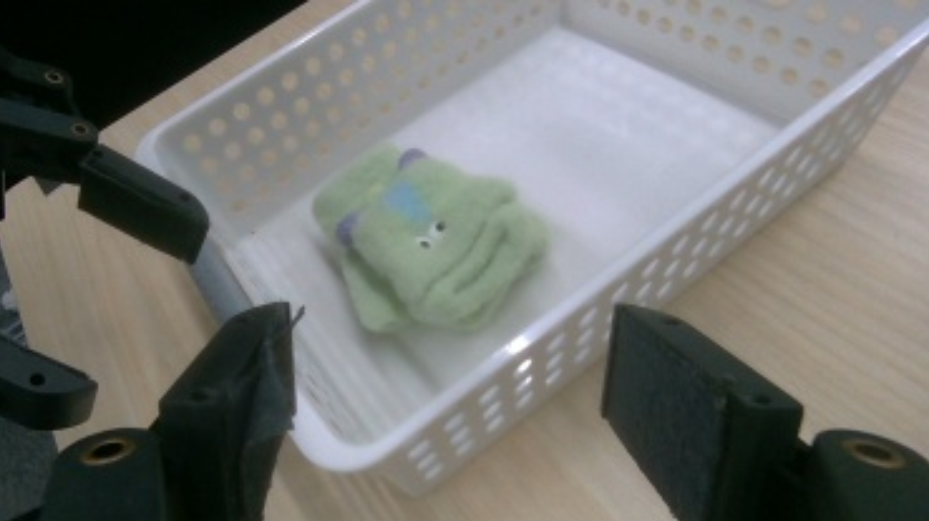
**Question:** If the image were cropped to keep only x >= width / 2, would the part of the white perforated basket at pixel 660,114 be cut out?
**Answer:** no

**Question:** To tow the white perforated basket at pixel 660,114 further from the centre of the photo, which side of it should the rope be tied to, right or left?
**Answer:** right

